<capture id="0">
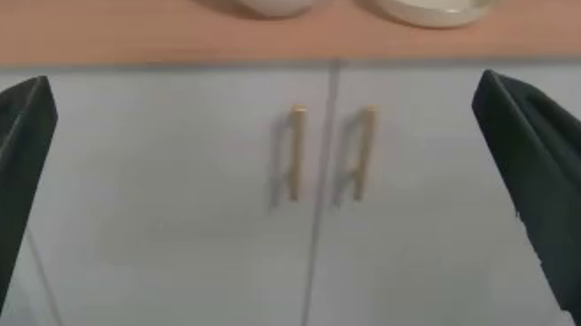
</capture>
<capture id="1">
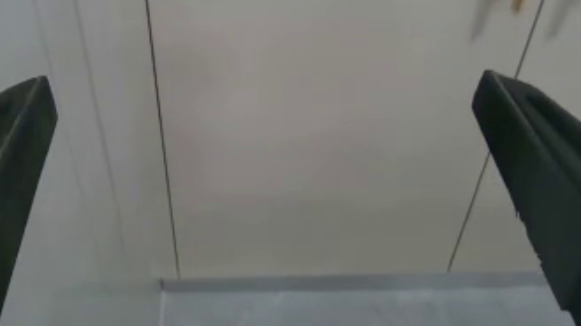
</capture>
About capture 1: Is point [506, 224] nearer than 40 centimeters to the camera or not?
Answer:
No
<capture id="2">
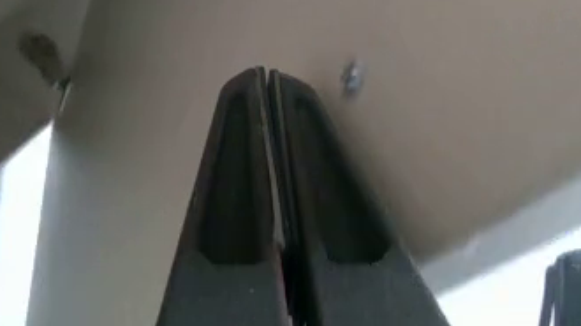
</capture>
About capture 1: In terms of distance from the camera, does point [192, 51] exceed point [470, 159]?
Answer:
No
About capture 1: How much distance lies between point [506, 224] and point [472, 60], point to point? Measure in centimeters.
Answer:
approx 27.8 centimeters
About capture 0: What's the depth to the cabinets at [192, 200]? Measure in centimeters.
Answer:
It's 71.2 centimeters away.
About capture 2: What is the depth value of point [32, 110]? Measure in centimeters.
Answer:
That's 63.2 centimeters.
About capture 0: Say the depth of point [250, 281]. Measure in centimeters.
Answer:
It's roughly 83.7 centimeters from the lens.
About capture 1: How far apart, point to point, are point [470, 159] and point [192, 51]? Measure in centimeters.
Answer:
They're about 36.2 centimeters apart.
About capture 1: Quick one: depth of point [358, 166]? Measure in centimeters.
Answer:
Looks like 70.0 centimeters.
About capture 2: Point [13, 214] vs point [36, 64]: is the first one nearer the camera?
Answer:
No
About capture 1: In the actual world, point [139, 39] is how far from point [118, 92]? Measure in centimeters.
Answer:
I'd say 5.6 centimeters.
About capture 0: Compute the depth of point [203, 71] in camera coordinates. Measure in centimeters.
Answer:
It's about 57.4 centimeters away.
